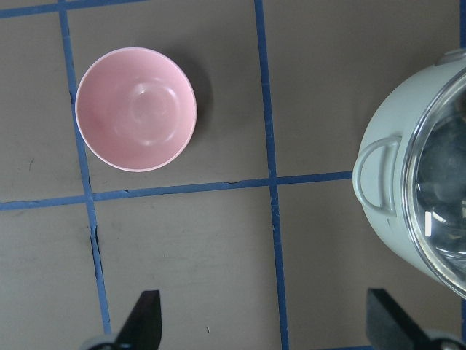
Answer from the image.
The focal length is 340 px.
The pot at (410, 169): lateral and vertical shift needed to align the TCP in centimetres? right by 13.7 centimeters, then up by 5.0 centimeters
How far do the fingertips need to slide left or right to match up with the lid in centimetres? right by 21.1 centimeters
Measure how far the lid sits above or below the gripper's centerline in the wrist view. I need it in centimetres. up by 4.3 centimeters
